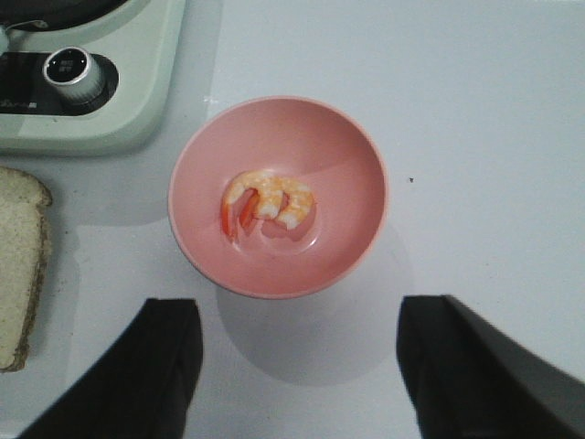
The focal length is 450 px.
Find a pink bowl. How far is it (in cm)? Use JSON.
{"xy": [299, 137], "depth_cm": 31.7}
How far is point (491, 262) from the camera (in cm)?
30.8
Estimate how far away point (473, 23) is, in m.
0.386
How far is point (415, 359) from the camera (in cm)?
9.4
